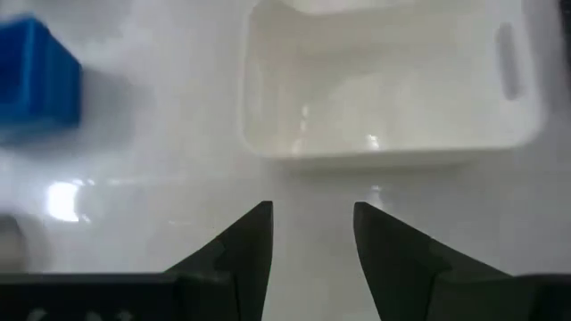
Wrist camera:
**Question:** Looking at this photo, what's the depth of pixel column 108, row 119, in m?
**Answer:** 0.335 m.

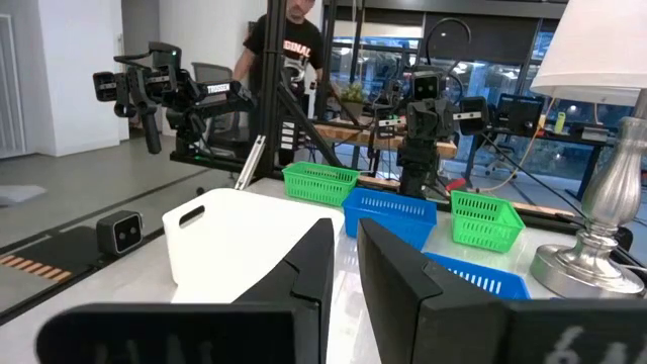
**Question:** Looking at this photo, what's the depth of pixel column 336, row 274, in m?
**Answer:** 0.448 m.

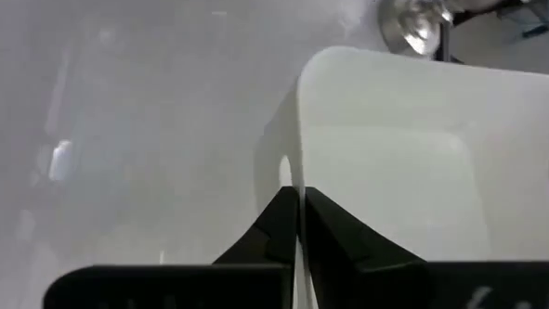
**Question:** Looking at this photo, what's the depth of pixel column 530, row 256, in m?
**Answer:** 0.232 m.

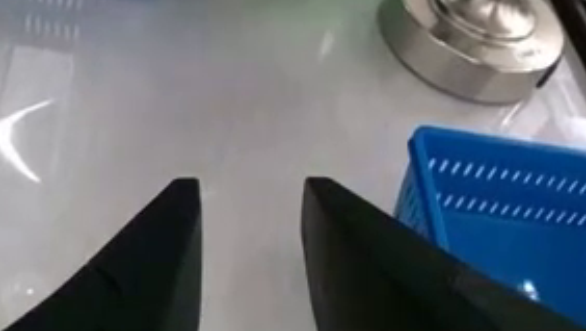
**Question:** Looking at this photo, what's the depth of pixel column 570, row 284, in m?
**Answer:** 0.403 m.

